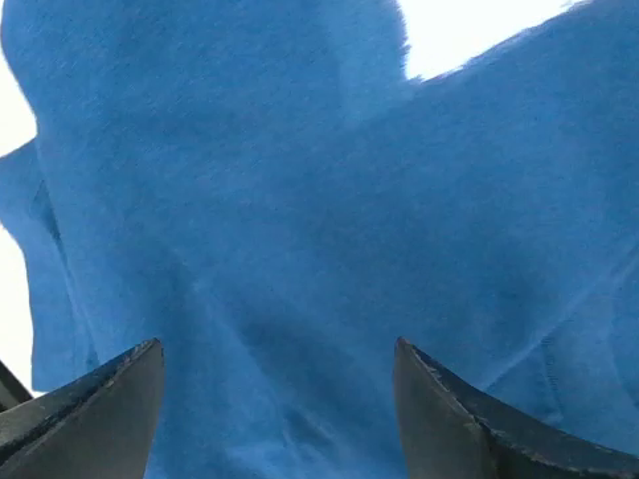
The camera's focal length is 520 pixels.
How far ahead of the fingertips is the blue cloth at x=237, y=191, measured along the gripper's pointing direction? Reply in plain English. The forward offset of the blue cloth from the gripper's fingertips along the gripper's pointing direction is 5.2 centimeters.
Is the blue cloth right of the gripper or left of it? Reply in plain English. The blue cloth is positioned to the gripper's left.
